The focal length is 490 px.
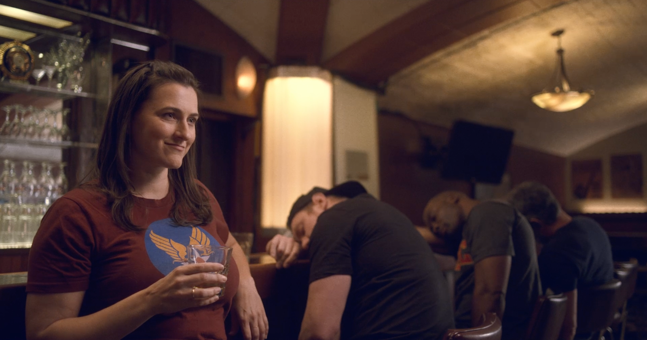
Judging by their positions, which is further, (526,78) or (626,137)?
(626,137)

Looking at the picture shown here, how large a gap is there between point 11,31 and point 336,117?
115 inches

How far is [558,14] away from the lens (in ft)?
16.5

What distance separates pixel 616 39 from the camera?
580 centimetres

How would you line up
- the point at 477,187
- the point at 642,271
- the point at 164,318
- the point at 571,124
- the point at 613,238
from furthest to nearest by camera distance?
1. the point at 571,124
2. the point at 477,187
3. the point at 613,238
4. the point at 642,271
5. the point at 164,318

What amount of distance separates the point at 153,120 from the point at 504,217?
151cm

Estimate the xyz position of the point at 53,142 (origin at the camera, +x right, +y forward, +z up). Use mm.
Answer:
(-1625, 2975, 167)

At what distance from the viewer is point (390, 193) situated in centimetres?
630

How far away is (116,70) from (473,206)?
2.57m

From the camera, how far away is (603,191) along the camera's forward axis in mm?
10531

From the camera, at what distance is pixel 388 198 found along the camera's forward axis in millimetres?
6270

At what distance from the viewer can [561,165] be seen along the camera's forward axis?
10844 mm

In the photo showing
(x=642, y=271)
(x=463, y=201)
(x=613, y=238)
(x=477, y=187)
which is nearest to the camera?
(x=463, y=201)

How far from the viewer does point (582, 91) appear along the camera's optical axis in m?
5.39

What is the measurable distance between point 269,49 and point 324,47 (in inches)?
21.9

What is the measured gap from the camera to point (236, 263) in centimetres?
144

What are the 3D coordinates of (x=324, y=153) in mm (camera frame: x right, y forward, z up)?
(6, 4922, 167)

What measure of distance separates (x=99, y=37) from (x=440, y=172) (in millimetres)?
5178

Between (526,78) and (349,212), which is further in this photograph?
(526,78)

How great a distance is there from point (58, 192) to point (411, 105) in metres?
4.70

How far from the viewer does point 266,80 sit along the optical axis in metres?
4.89

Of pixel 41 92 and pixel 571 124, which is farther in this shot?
pixel 571 124

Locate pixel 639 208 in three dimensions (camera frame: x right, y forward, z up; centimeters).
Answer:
(638, 1001, -79)
